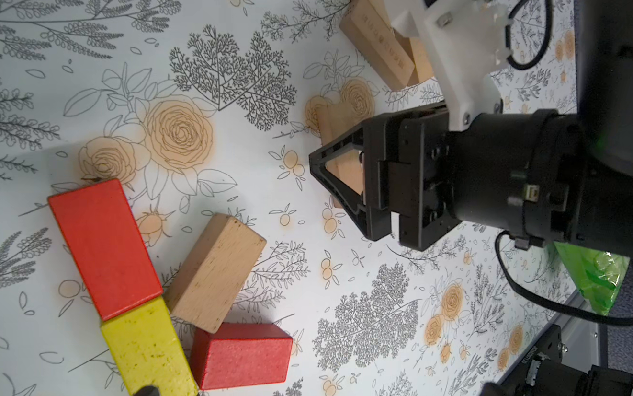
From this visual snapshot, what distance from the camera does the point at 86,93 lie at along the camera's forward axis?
171mm

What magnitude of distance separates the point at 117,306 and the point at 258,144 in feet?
0.41

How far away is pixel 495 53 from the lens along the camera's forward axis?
17.0 cm

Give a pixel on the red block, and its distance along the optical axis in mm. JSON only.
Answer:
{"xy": [104, 250], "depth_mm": 151}

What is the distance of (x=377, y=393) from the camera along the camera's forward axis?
0.30 metres

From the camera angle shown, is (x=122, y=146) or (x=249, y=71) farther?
(x=249, y=71)

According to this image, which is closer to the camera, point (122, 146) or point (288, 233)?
point (122, 146)

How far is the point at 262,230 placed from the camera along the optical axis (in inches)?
9.05

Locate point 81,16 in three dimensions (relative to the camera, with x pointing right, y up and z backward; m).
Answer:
(-0.121, 0.087, -0.170)

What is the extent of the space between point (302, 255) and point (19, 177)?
171 millimetres

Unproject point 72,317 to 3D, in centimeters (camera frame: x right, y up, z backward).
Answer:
(-13.0, -6.0, -16.7)

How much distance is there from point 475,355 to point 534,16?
0.43 meters

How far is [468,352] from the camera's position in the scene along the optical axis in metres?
0.39

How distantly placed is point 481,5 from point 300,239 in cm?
17.3

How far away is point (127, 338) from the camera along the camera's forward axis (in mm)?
157

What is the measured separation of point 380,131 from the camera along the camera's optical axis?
0.17m

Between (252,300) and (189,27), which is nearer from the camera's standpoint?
(189,27)

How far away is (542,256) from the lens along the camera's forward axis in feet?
1.64
